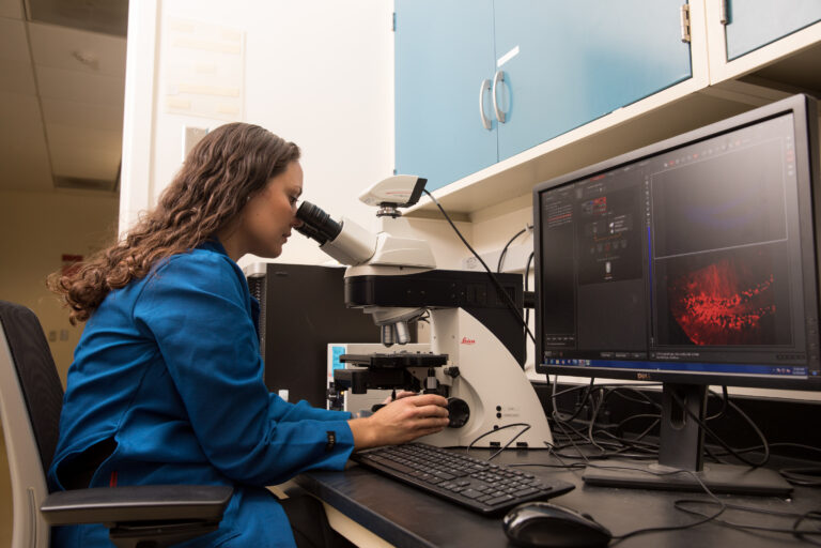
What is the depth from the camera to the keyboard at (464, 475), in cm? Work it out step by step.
Opposite edges: (353, 454), (574, 488)
Actual size across the line of sight ≈ 27.7 cm
Size in pixels = √((574 − 353)² + (488 − 454)²) = 224 px
Focal length ≈ 570 px
Depth = focal length × actual size / size in pixels = 570 × 27.7 / 224 = 70.5 cm
